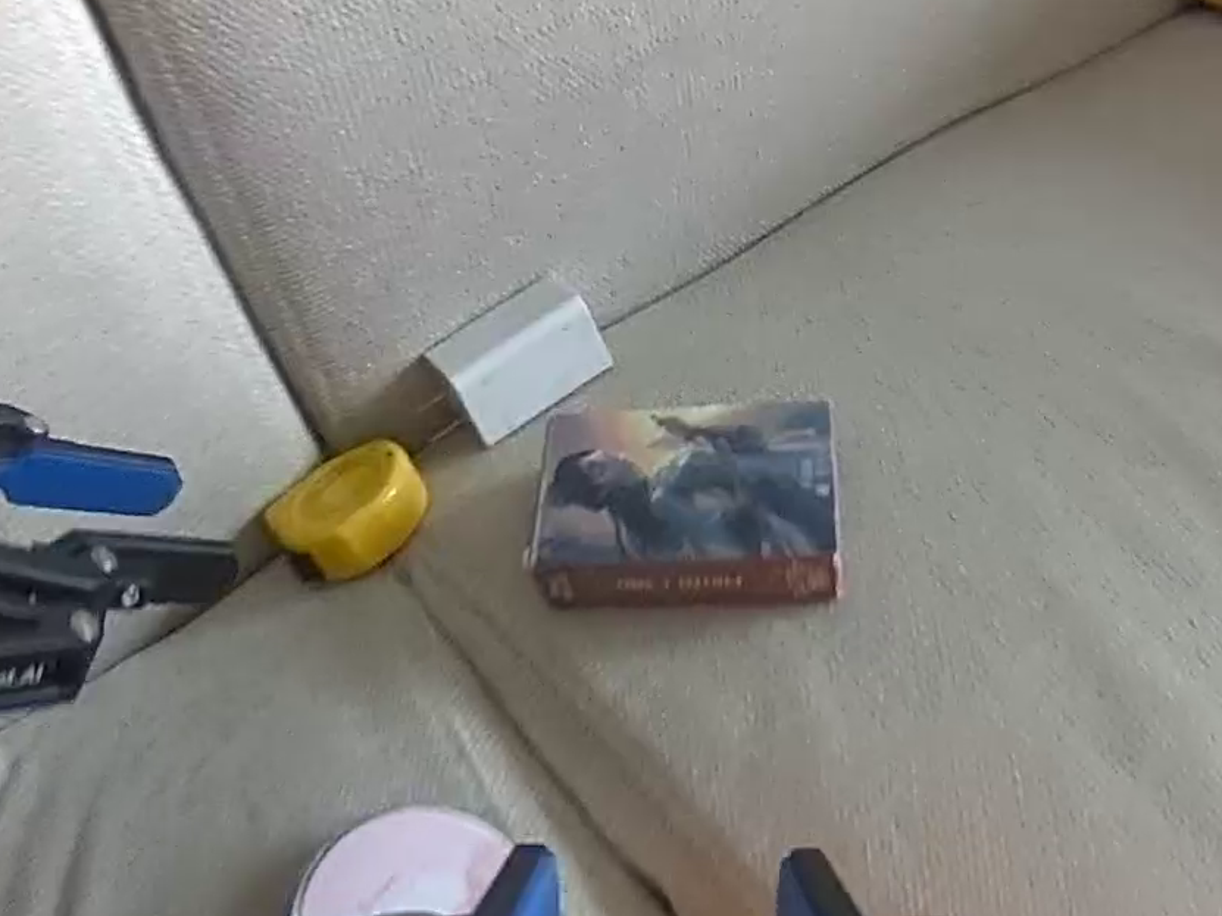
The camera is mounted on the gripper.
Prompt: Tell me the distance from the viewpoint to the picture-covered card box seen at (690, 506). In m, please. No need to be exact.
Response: Around 0.29 m.

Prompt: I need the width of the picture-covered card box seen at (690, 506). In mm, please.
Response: Looks like 57 mm.

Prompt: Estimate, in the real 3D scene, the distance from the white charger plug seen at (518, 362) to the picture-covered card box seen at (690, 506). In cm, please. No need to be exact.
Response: Somewhere around 10 cm.

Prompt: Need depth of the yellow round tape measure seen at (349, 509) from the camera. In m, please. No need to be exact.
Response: 0.33 m.

